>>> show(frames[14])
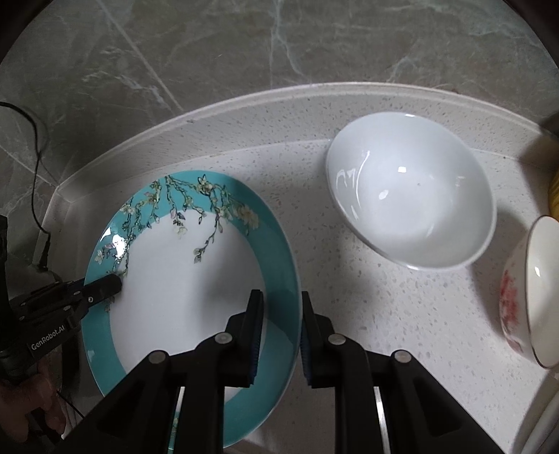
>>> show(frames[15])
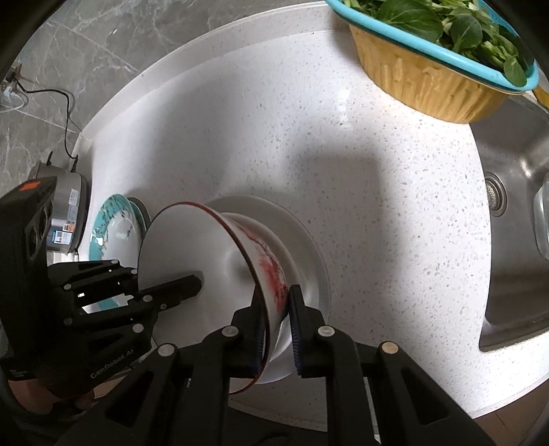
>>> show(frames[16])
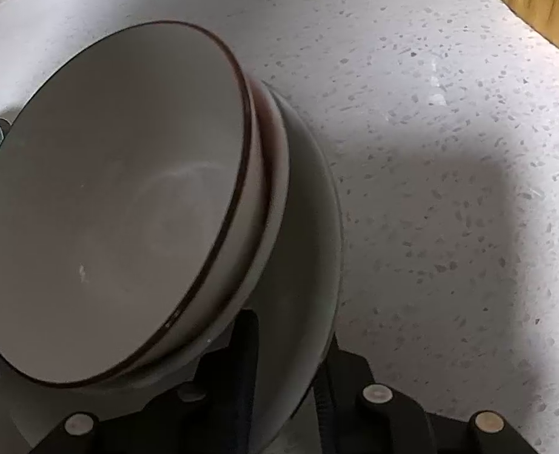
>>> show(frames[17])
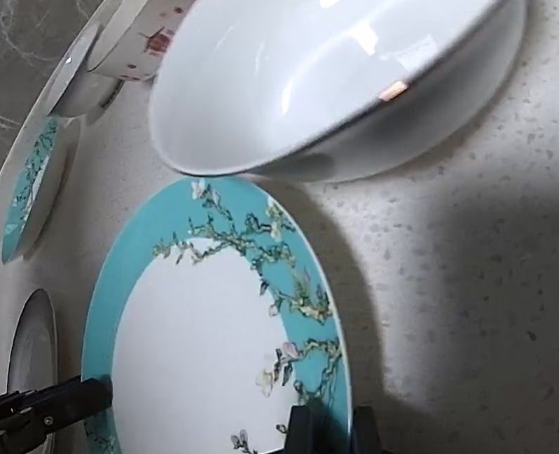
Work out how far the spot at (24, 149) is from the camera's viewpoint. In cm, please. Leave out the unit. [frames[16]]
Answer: 12.1
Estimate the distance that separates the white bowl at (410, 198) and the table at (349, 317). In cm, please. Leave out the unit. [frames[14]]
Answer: 11.8
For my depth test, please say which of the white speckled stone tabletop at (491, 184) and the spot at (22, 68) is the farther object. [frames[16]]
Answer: spot at (22, 68)
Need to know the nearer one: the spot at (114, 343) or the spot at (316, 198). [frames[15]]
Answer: spot at (114, 343)
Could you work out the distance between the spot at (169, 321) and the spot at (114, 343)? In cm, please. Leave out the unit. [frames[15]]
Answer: 6.5
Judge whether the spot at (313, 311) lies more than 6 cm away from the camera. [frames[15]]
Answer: Yes.
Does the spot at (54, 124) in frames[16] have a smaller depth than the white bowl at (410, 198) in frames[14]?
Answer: Yes.
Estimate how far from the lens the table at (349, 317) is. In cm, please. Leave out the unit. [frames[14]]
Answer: 15.8
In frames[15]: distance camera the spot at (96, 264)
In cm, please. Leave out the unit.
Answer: 13.5
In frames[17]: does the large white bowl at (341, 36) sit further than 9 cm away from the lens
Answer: Yes.
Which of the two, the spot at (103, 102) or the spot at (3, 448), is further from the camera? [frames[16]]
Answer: spot at (3, 448)
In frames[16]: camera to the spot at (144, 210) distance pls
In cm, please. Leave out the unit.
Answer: 14.6
